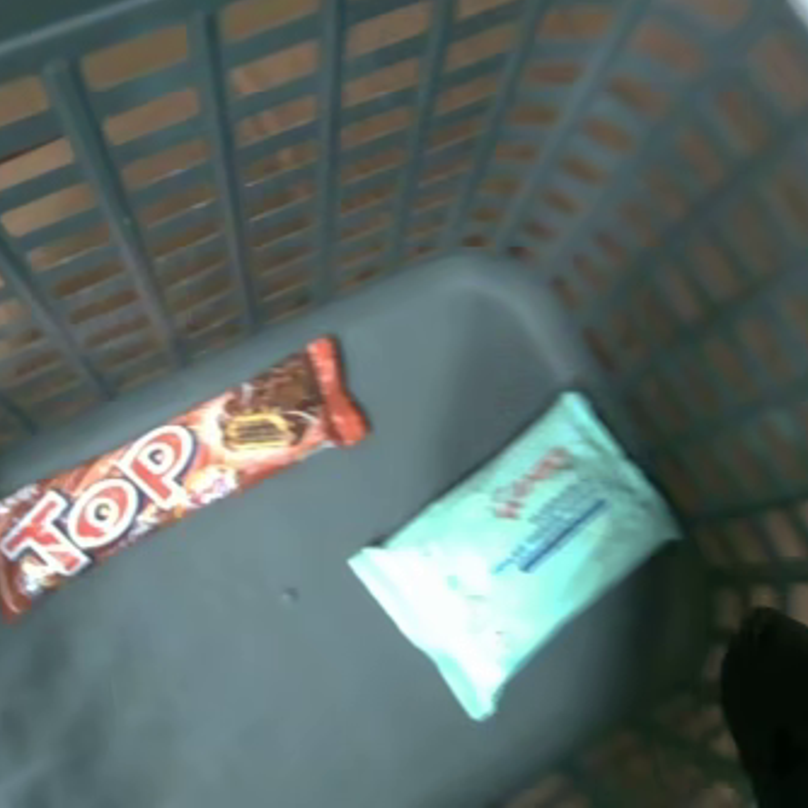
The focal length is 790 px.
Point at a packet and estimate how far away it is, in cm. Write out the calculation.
Pixel: (552, 521)
Edge pixels: (413, 641), (632, 465)
Size in pixels = √((632 - 413)² + (641 - 465)²) = 281 px
Physical size ≈ 12.8 cm
Distance = focal length · physical size / size in pixels = 790 · 12.8 / 281 = 36.0 cm
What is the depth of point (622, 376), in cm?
36.9
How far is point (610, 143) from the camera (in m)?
0.304
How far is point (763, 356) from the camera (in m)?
0.287
